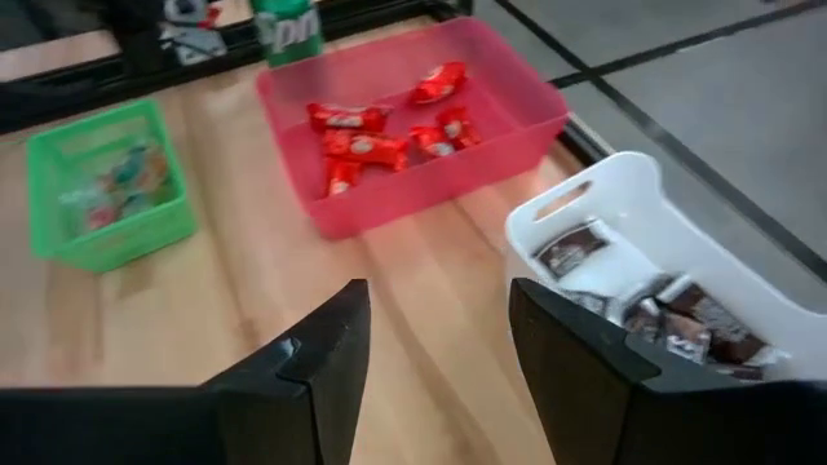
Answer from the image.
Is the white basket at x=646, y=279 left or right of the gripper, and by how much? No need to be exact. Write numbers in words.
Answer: right eighteen centimetres
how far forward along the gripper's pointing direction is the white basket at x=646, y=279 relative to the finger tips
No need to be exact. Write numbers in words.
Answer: twenty-one centimetres
